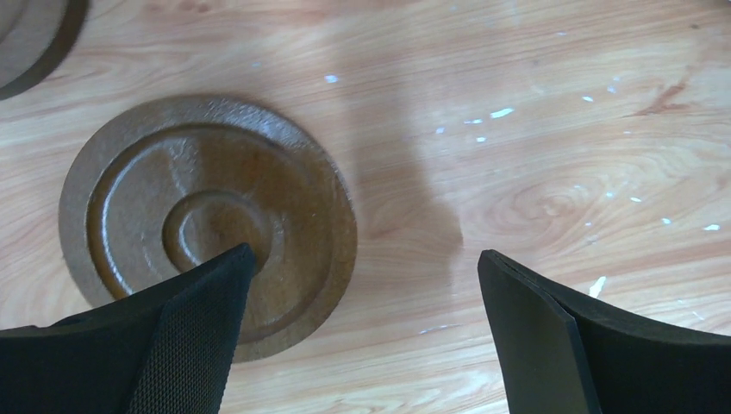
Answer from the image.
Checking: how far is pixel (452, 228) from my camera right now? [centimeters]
16.2 cm
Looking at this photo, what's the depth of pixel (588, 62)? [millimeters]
150 mm
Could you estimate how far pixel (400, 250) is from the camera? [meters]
0.162 m
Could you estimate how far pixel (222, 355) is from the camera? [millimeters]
117 mm
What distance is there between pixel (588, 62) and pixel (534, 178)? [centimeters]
5.1 cm
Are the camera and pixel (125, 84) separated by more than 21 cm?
No
